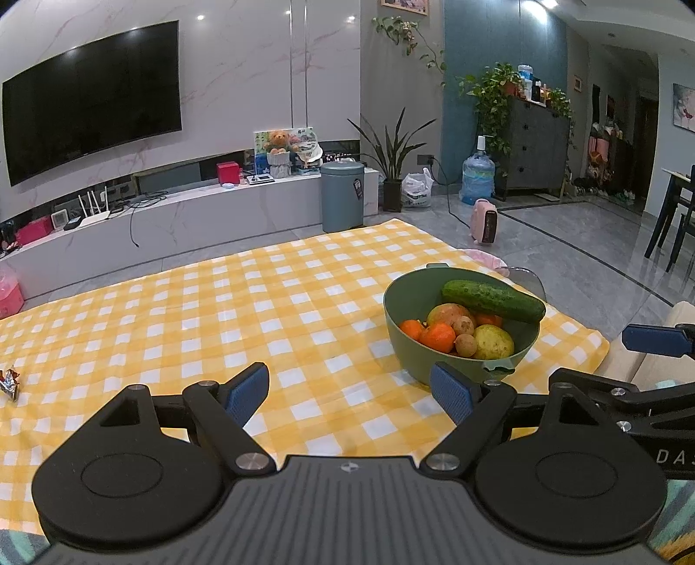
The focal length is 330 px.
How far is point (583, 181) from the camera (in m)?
3.548
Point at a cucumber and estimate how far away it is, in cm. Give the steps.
Pixel: (493, 300)
Edge pixels: (490, 313), (497, 286)
Apparent size = √((497 - 490)² + (313 - 286)²) = 28 px
Physical size ≈ 3.4 cm
Depth = focal length · physical size / apparent size = 330 · 3.4 / 28 = 40.1 cm
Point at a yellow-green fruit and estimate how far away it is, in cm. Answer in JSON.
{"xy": [493, 343], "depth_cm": 35.3}
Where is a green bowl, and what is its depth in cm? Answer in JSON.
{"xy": [403, 338], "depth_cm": 33.5}
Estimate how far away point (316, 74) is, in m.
1.780
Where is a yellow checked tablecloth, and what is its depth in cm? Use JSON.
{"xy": [217, 313], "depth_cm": 50.6}
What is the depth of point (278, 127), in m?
1.859
